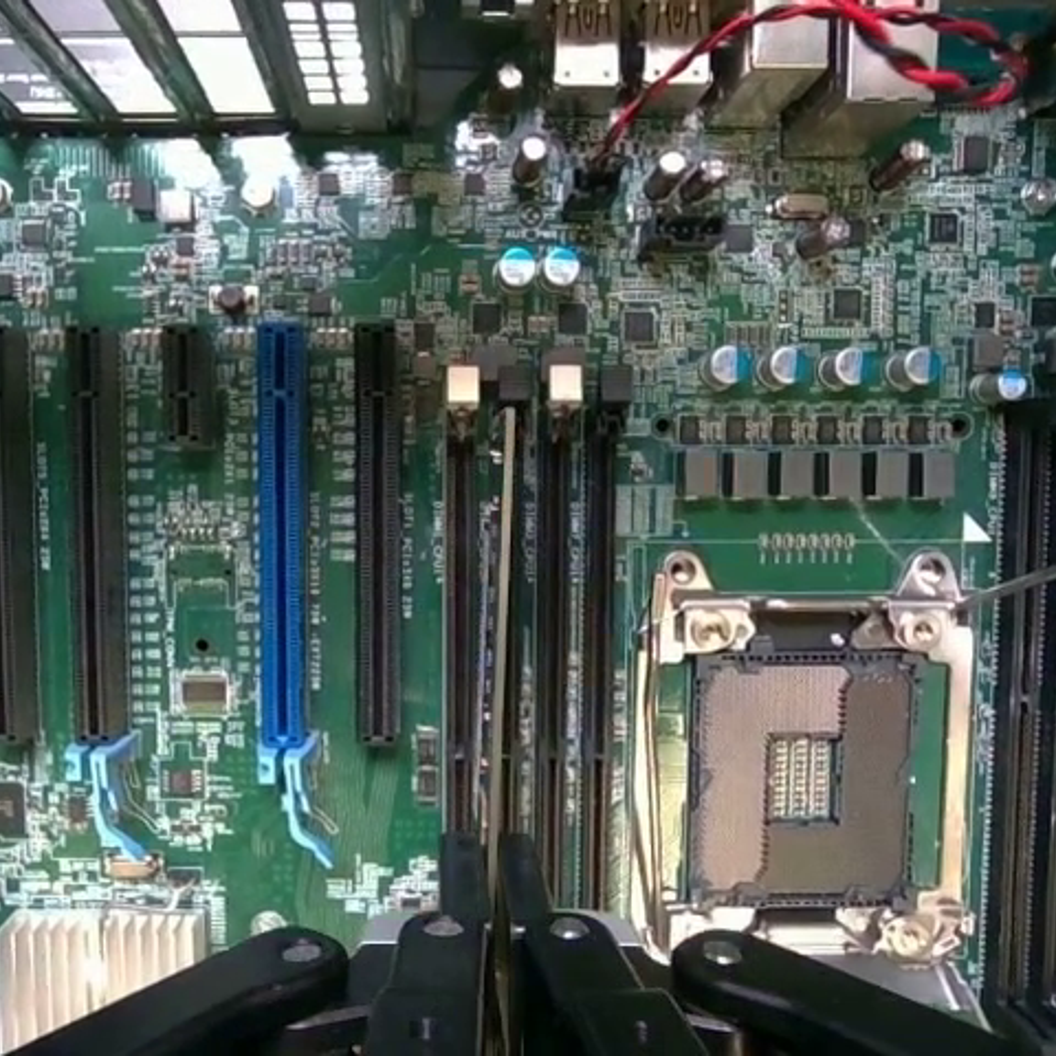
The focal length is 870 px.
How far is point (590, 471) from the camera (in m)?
0.190
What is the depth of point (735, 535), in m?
0.195
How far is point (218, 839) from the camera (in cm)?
19.9
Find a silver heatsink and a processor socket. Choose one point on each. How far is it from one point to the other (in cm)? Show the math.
Silver heatsink: at (97, 969), depth ≈ 19.3 cm
Processor socket: at (808, 782), depth ≈ 19.7 cm
Gap in the image plane ≈ 16.6 cm
Depth gap = 19.7 - 19.3 = 0.4 cm
Distance = sqrt(gap in the image plane^2 + depth gap^2) = sqrt(16.6^2 + 0.4^2) = 16.6 cm
